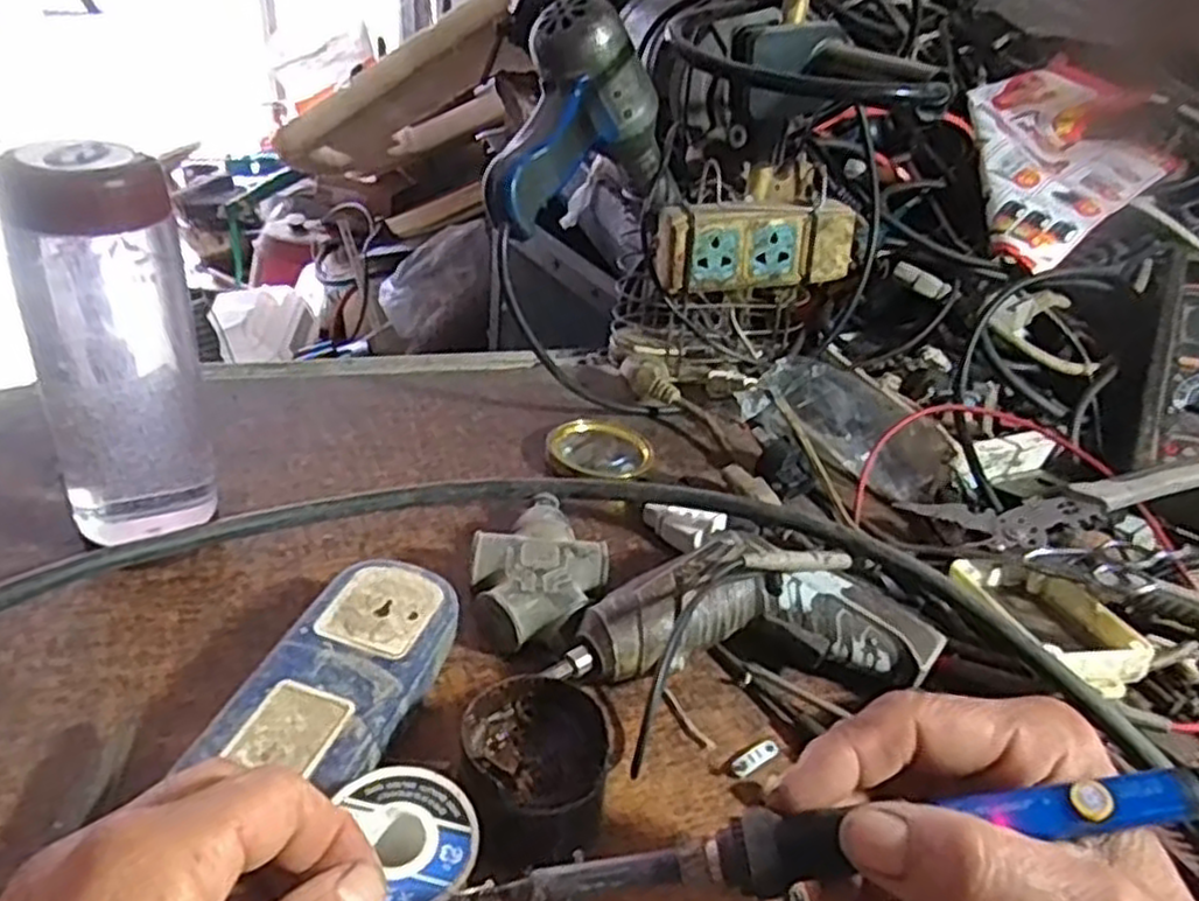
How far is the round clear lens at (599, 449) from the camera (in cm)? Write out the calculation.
Endpoints: (544, 447), (654, 452)
Physical span ≈ 7.1 cm
Span in the image = √((654 − 544)² + (452 − 447)²) = 110 px
Focal length ≈ 850 px
Distance = focal length × physical span ÷ span in the image = 850 × 7.1 ÷ 110 = 54.9 cm
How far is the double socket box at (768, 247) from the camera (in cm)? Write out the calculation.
Endpoints: (655, 253), (854, 237)
Physical span ≈ 13.9 cm
Span in the image = √((854 − 655)² + (253 − 237)²) = 200 px
Distance = focal length × physical span ÷ span in the image = 850 × 13.9 ÷ 200 = 59.1 cm
